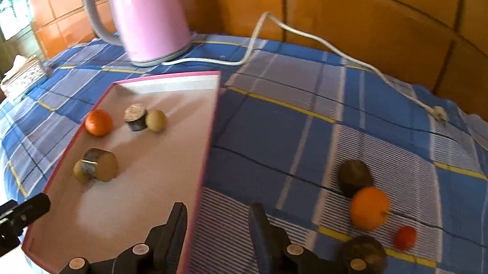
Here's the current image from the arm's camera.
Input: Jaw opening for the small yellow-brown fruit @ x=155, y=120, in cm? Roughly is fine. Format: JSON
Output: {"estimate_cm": 3}
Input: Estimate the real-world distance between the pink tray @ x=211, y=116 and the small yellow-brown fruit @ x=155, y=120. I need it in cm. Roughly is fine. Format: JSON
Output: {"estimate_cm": 8}
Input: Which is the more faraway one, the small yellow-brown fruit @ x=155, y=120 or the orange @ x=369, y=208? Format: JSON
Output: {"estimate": "small yellow-brown fruit"}
